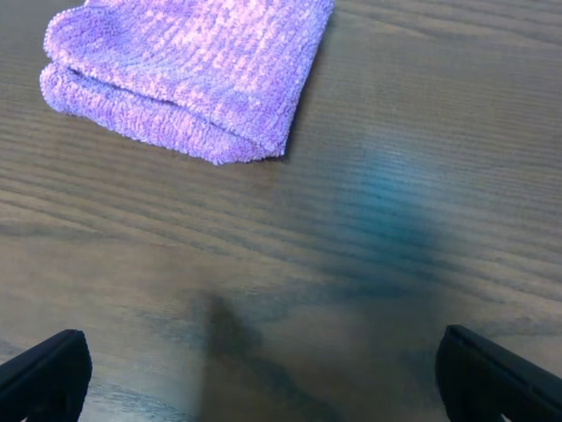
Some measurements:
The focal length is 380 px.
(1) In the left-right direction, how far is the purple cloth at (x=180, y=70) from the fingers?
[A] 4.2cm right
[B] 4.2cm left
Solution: B
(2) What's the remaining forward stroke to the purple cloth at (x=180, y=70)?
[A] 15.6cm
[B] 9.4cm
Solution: A
